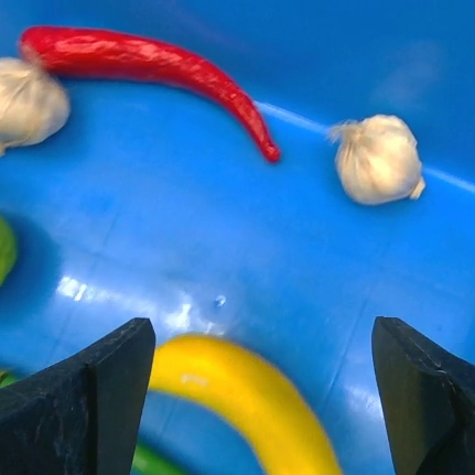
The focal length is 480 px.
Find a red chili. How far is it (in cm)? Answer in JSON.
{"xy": [76, 52], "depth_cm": 26.6}
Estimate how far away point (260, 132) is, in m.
0.274
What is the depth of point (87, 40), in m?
0.265
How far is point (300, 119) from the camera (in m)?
0.284
